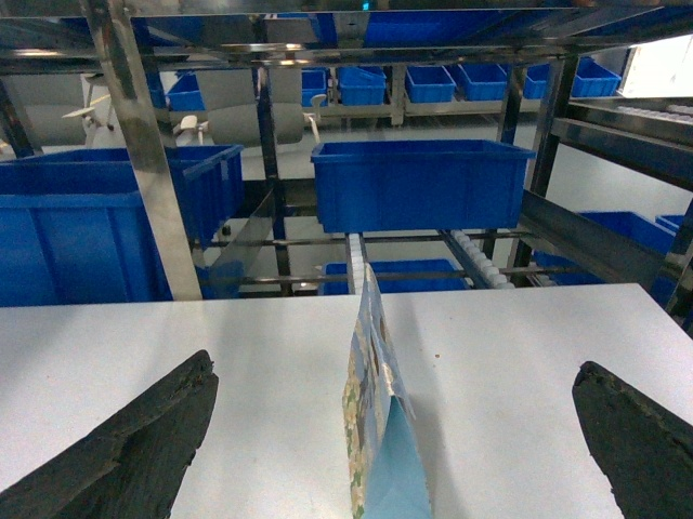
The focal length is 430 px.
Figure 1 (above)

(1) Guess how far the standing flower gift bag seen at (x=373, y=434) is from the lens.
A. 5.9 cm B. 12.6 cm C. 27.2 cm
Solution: C. 27.2 cm
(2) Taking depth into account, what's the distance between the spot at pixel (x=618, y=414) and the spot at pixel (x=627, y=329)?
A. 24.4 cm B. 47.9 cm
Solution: B. 47.9 cm
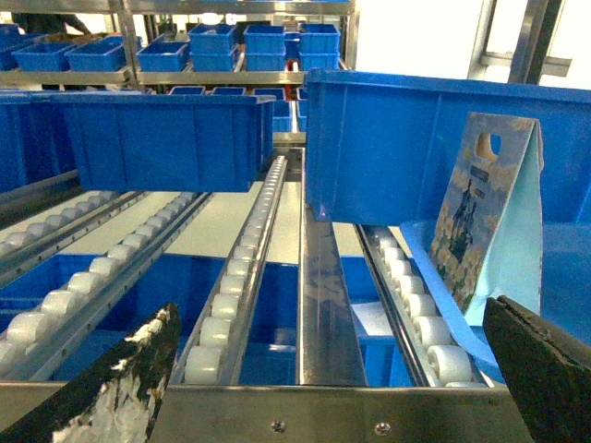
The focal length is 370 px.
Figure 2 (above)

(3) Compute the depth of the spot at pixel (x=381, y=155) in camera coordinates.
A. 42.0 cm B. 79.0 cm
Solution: A. 42.0 cm
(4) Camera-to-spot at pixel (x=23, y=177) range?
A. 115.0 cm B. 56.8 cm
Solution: B. 56.8 cm
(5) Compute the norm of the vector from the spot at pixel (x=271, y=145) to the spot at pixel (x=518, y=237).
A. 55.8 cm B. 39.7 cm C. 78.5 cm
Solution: C. 78.5 cm
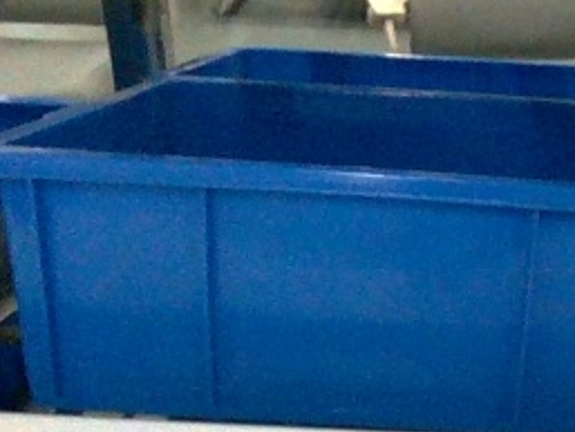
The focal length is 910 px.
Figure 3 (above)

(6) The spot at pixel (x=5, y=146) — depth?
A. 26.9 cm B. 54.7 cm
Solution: B. 54.7 cm
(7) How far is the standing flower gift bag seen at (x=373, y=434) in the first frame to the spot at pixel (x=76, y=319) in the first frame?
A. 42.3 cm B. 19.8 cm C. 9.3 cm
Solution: A. 42.3 cm
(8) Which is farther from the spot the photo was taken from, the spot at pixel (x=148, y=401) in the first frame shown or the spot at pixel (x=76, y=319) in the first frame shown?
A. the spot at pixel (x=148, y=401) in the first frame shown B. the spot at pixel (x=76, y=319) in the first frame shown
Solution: B. the spot at pixel (x=76, y=319) in the first frame shown
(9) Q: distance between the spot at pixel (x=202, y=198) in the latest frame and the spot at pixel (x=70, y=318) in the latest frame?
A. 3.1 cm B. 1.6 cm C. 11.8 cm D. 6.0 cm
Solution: C. 11.8 cm
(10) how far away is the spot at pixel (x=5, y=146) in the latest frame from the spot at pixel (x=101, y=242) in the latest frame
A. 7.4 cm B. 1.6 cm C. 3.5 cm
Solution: A. 7.4 cm
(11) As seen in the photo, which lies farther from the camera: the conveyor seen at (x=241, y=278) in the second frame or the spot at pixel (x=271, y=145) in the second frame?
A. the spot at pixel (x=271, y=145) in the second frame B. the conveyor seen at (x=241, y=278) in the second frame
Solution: A. the spot at pixel (x=271, y=145) in the second frame
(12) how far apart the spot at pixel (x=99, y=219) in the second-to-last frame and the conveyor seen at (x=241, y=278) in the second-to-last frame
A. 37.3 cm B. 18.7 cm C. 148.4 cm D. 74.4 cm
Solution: A. 37.3 cm
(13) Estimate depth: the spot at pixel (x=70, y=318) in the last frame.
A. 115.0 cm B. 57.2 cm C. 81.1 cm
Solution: B. 57.2 cm
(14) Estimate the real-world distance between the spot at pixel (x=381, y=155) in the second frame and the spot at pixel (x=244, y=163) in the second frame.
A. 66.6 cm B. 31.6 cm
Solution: B. 31.6 cm
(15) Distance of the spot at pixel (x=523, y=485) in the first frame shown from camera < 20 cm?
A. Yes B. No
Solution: B. No
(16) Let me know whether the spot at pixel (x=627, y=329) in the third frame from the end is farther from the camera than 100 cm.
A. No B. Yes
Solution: A. No
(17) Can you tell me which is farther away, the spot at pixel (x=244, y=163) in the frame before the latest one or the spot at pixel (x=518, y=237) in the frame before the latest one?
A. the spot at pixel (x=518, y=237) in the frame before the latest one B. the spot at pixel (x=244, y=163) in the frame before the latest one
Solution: B. the spot at pixel (x=244, y=163) in the frame before the latest one
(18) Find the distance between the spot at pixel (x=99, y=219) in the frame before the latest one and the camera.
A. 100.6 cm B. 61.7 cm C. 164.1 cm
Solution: B. 61.7 cm
